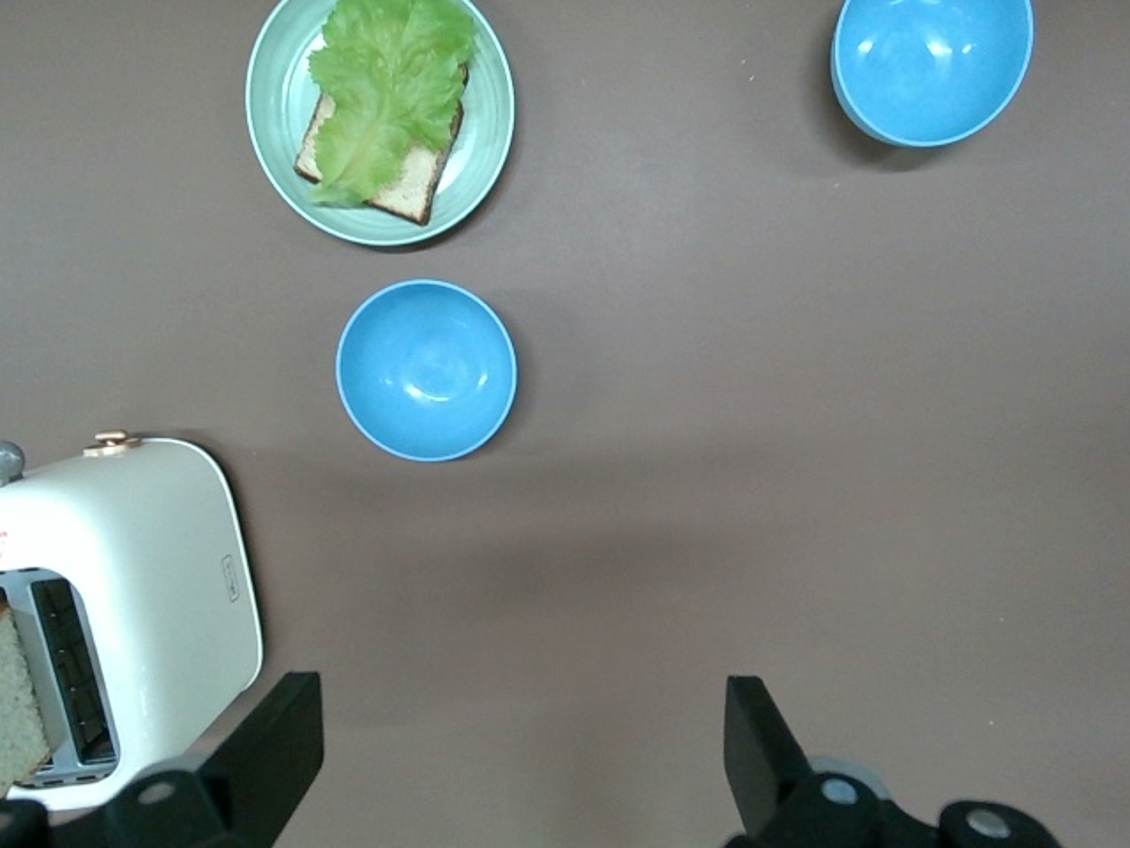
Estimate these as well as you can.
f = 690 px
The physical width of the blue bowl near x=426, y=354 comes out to 13.4 cm.
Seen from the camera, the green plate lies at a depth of 51.7 cm.
